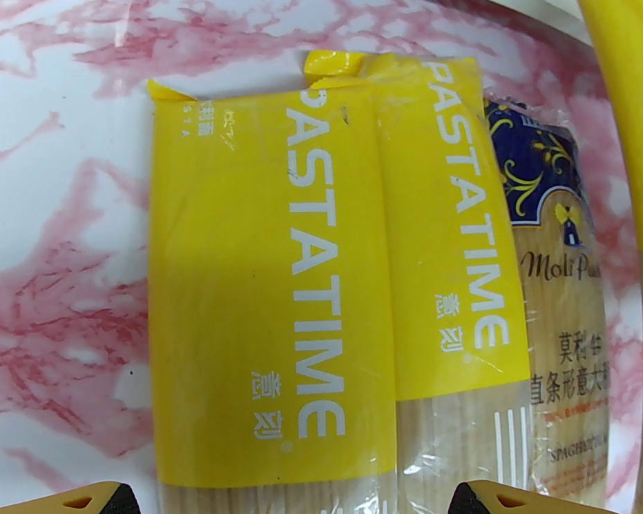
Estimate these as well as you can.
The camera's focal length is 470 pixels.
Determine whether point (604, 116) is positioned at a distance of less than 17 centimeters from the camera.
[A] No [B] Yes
[A]
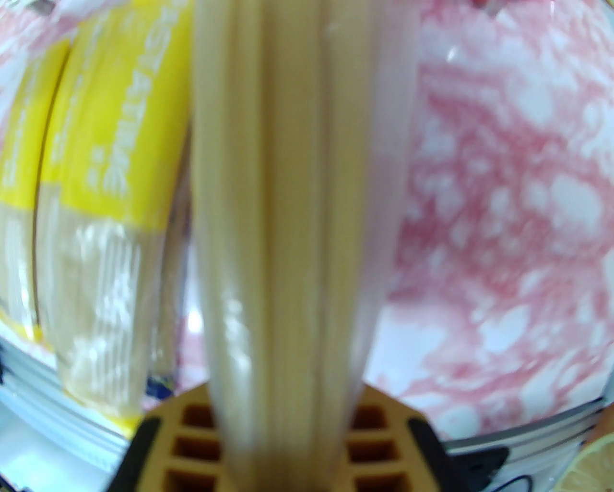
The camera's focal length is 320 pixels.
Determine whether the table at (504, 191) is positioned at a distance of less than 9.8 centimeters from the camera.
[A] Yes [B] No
[B]
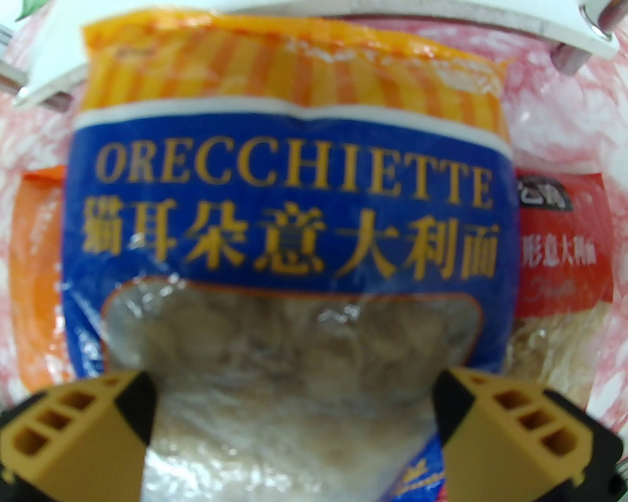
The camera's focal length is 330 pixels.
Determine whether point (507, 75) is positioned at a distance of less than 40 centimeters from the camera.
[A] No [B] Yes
[B]
